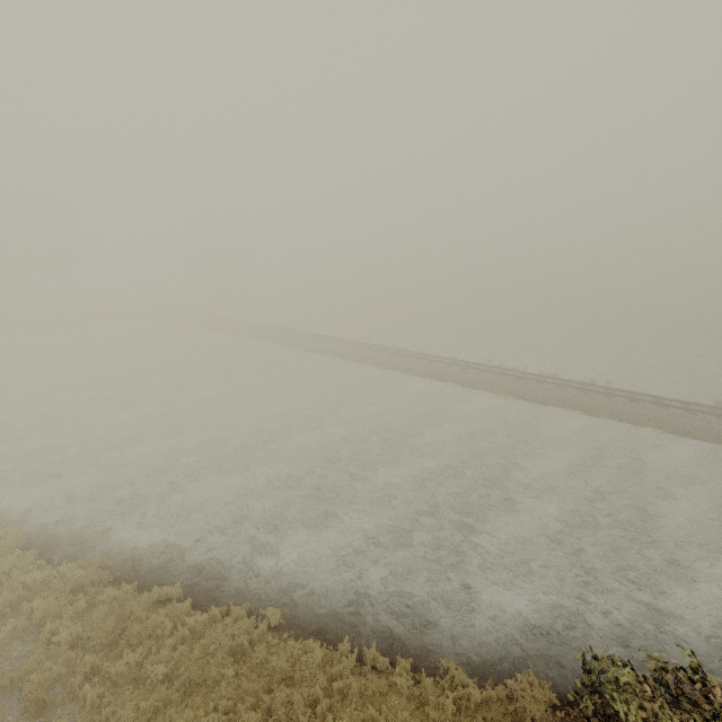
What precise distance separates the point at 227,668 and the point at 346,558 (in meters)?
4.35

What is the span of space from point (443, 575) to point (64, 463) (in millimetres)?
16453

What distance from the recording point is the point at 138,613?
845 cm

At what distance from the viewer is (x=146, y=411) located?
21.8 m

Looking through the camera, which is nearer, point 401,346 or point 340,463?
point 340,463

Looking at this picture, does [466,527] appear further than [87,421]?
No

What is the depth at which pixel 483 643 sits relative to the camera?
28.7ft

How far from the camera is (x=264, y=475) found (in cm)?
1561

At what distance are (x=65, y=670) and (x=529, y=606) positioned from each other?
11.0 m

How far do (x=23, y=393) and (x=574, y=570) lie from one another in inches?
1243

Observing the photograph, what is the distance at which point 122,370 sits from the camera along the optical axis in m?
29.3

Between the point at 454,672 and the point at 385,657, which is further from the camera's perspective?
the point at 385,657

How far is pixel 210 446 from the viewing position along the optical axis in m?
17.9

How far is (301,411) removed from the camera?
22781mm

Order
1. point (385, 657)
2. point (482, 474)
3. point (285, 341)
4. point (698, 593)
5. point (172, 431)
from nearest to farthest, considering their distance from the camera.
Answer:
point (385, 657) < point (698, 593) < point (482, 474) < point (172, 431) < point (285, 341)

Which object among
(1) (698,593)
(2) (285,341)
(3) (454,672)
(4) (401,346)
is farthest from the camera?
(4) (401,346)

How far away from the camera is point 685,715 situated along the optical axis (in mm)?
5410

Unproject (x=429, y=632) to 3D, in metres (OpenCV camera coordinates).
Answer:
(1.70, 6.74, 8.97)
